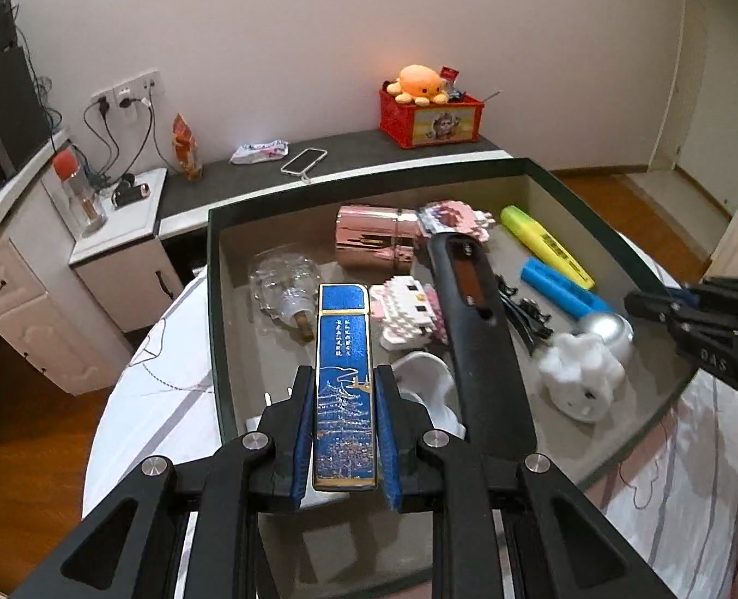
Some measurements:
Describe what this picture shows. A black gripper holds a slim blue item with gold decoration above a dark-rimmed tray of assorted small objects, in a room with a low counter along the wall.
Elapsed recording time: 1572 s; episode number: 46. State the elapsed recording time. 1572 s
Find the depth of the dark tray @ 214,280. 17.5 cm
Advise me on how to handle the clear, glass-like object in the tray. Grip it gently and set it down softly, since it may be breakable.
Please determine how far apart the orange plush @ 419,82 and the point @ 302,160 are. 45.7 cm
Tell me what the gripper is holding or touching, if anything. It is holding a slim blue rectangular item with gold decoration.
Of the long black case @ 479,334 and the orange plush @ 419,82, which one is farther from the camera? The orange plush
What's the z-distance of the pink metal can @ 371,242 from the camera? 21.6 cm
